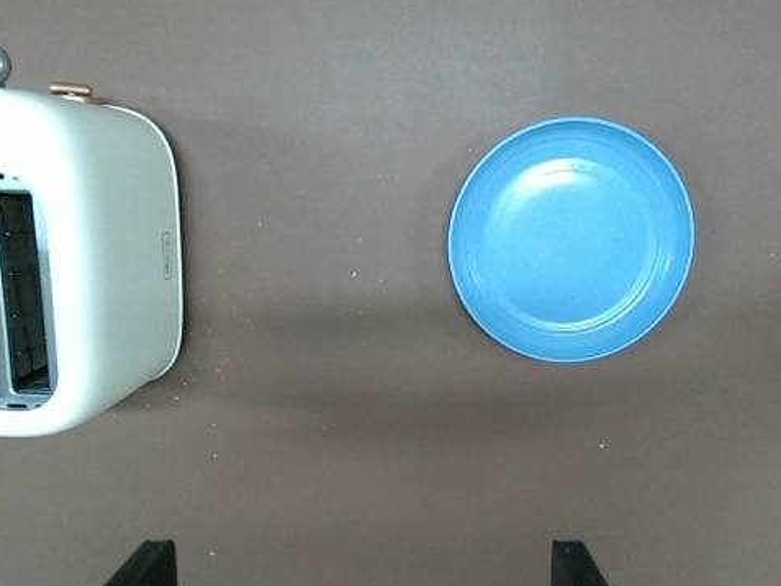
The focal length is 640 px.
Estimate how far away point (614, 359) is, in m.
0.559
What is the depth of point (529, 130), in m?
0.497
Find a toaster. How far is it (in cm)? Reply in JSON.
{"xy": [64, 182], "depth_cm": 38.2}
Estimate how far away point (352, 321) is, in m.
0.558
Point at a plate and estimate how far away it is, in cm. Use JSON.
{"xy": [570, 231], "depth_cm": 52.9}
